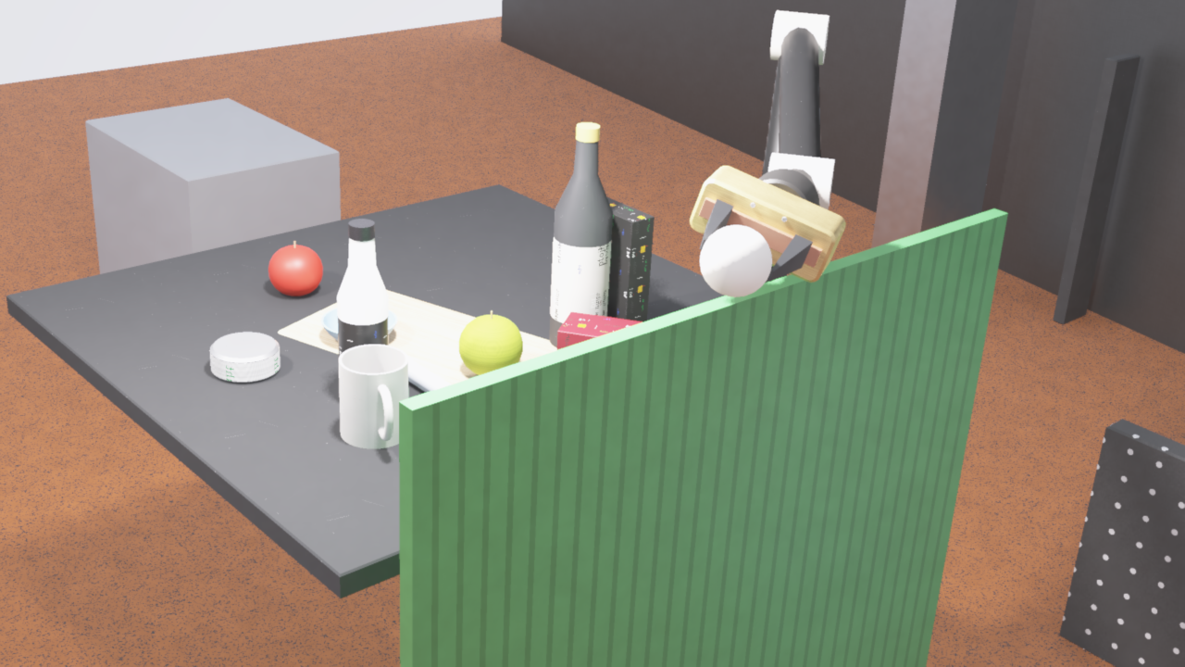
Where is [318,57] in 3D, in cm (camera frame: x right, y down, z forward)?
(-124.5, -124.9, 661.4)

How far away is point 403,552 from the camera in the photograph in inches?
51.91

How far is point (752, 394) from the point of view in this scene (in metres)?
1.57

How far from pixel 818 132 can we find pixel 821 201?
13.5 centimetres

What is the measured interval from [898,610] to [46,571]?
176.7cm

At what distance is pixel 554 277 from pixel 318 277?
35.7 cm

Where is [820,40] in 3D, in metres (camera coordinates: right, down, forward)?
(0.292, -0.374, 1.863)

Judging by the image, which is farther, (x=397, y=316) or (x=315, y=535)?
(x=397, y=316)

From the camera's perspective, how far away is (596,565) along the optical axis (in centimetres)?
149.0

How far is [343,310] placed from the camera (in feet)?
5.62

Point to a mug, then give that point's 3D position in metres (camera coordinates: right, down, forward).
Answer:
[372, 395], at (-0.249, 0.070, 1.652)

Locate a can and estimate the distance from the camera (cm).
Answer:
(244, 358), 179.9 cm

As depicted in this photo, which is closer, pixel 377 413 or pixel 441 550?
pixel 441 550

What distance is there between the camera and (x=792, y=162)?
5.177 feet

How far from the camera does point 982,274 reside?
180.0 cm

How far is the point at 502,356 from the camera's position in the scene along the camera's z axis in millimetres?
1824

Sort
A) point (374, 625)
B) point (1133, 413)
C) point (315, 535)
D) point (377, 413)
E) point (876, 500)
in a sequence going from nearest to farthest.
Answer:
point (315, 535)
point (377, 413)
point (876, 500)
point (374, 625)
point (1133, 413)

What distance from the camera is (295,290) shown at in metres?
2.04

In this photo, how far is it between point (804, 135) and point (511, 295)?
0.61 m
